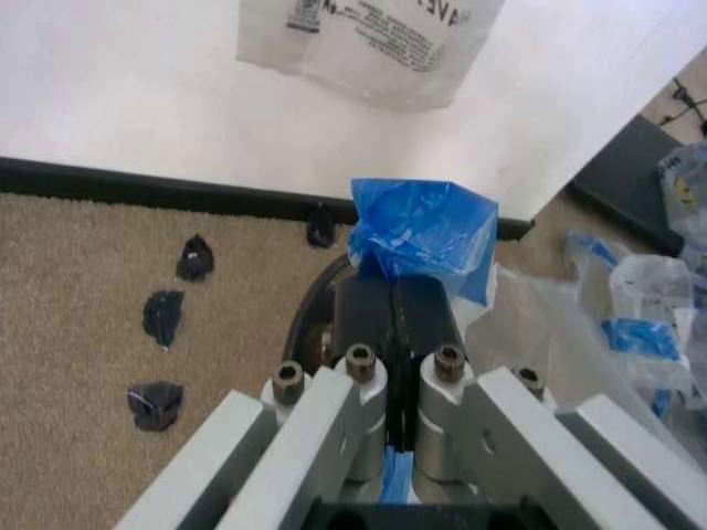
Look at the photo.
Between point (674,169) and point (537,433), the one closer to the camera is point (537,433).
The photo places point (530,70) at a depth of 49 cm.
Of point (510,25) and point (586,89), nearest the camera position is point (510,25).
